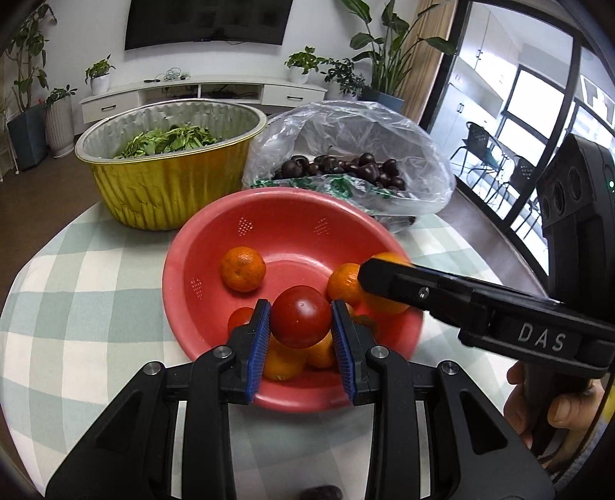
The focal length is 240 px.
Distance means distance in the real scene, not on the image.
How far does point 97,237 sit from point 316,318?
270mm

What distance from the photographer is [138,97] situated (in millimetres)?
1196

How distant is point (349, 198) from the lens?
0.255 metres

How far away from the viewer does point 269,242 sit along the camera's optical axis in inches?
9.40

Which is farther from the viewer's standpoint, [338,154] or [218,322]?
[338,154]

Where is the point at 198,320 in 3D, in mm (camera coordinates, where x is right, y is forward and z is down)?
(-65, 136, 47)

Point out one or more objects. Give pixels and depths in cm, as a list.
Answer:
- red bowl (269,227): 23.4 cm
- red tomato (300,316): 10.6 cm

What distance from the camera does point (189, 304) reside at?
0.139 m

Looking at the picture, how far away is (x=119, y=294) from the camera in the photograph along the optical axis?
0.170m

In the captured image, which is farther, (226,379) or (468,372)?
(468,372)

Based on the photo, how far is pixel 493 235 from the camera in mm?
1564

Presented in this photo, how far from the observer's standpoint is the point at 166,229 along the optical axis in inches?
9.09

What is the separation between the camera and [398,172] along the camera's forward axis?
340 millimetres

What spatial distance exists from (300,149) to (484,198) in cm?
268.6

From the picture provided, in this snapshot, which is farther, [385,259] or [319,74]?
[319,74]

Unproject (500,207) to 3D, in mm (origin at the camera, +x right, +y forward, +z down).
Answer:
(2046, 1759, -396)

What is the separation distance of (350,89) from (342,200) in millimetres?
2002

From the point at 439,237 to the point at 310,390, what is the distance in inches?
13.28
